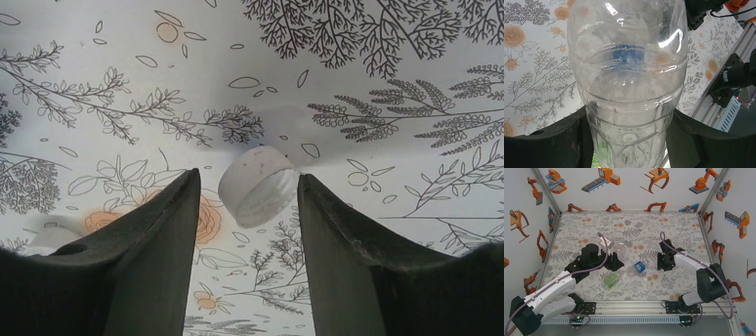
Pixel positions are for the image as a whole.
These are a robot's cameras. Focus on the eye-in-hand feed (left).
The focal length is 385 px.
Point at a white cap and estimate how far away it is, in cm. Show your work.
Position in the image: (259, 183)
Endpoints: (227, 209), (289, 161)
Apparent span = sqrt((289 - 227)^2 + (209 - 161)^2) = 78 px
True span ≈ 3.0 cm
Depth = focal length * true span / apparent span = 385 * 3.0 / 78 = 14.8 cm
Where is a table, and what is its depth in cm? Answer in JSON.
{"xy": [377, 122], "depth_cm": 14.2}
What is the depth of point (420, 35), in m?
0.123
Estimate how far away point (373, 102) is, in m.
0.138
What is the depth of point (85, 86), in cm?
14.9
